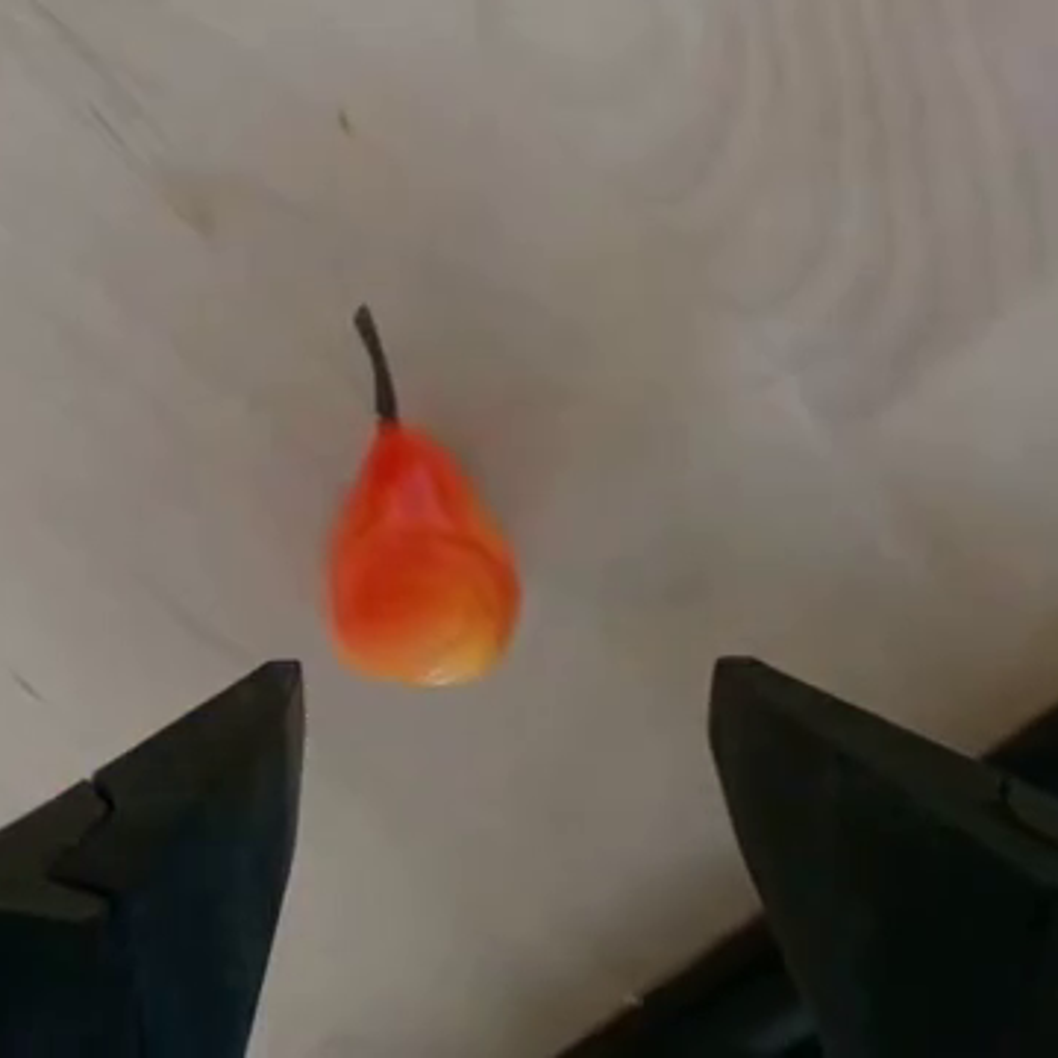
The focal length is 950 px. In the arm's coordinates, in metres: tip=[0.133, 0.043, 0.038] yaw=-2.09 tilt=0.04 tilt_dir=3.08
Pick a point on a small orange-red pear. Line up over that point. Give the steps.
Small orange-red pear: at (421, 559)
Spot straight below the gripper: (486, 601)
Gap right in the picture ≈ -0.009 m
Gap up in the picture ≈ 0.005 m
Picture right, in the arm's axes = (cos(yaw), sin(yaw)) = (cos(-2.09), sin(-2.09)) = (-0.496, -0.868)
Picture up, in the arm's axes = (-sin(yaw), cos(yaw)) = (0.868, -0.496)
Move = gap right × picture right + gap up × picture up = -0.009 × (-0.496, -0.868) + 0.005 × (0.868, -0.496) = (0.009, 0.005) m
Target = tip + move = (0.133, 0.043) + (0.009, 0.005) = (0.142, 0.048) m
Length of the move = √(0.009² + 0.005²) = 0.010 m
Lined up already (within 0.02 m)? 0.010 < 0.02, so yes
